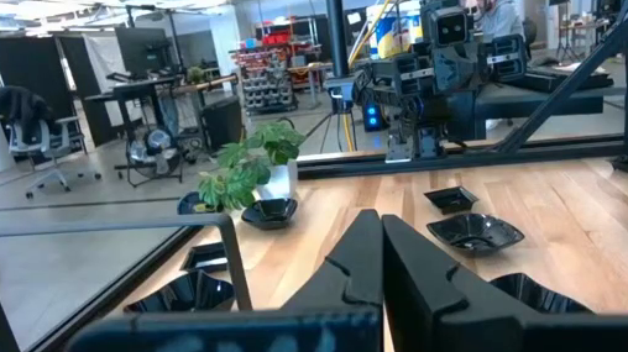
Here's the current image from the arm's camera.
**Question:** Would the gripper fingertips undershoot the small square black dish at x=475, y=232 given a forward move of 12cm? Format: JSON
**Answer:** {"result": true}

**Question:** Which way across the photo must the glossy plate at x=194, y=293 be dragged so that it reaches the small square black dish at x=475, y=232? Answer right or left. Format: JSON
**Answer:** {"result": "right"}

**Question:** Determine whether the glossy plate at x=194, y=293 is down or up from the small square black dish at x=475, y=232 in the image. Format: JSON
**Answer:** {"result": "down"}

